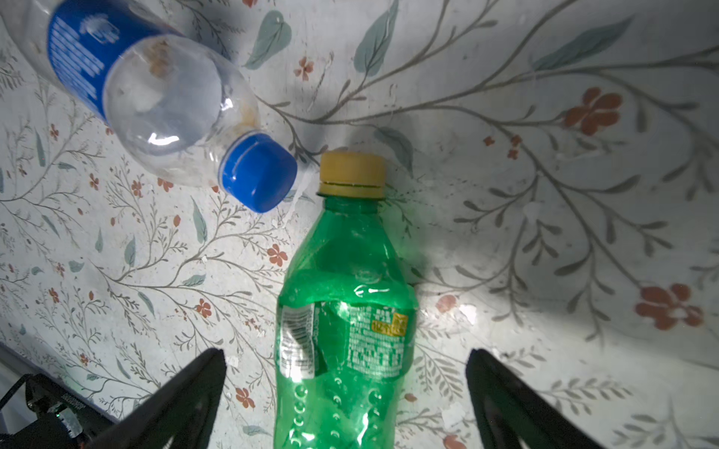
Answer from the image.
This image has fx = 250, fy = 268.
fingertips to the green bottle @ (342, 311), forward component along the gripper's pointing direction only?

Still 2.5 cm.

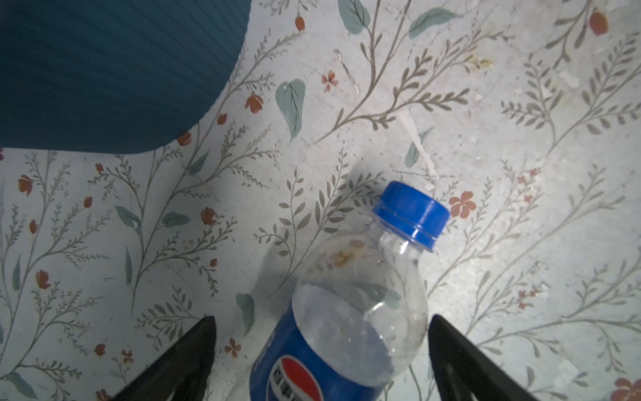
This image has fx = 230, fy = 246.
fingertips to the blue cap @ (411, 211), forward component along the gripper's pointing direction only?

Still 2.0 cm.

